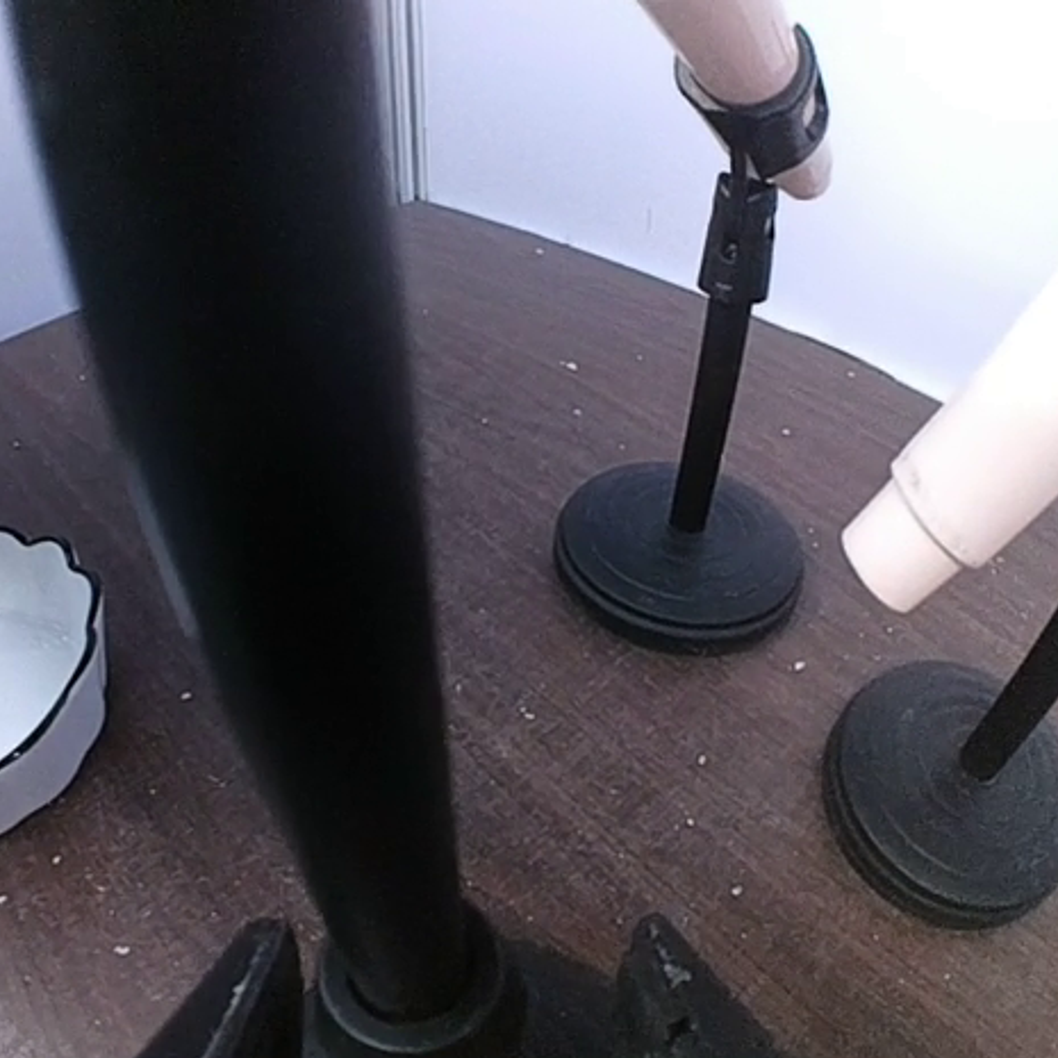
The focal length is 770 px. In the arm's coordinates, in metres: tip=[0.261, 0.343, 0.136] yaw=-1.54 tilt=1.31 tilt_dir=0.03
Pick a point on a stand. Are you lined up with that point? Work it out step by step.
Stand: at (949, 783)
Going straight down, the gripper lands: below the picture
Error right in the picture ≈ 0.167 m
Error up in the picture ≈ 0.078 m
Picture right, in the arm's axes = (cos(yaw), sin(yaw)) = (cos(-1.54), sin(-1.54)) = (0.031, -1.000)
Picture up, in the arm's axes = (-sin(yaw), cos(yaw)) = (1.000, 0.031)
Move = error right × picture right + error up × picture up = 0.167 × (0.031, -1.000) + 0.078 × (1.000, 0.031) = (0.083, -0.165) m
Goal = tip + move = (0.261, 0.343) + (0.083, -0.165) = (0.344, 0.178) m
Distance to move = √(0.083² + (-0.165)²) = 0.185 m
Lined up (within 0.02 m)? 0.185 ≥ 0.02, so no
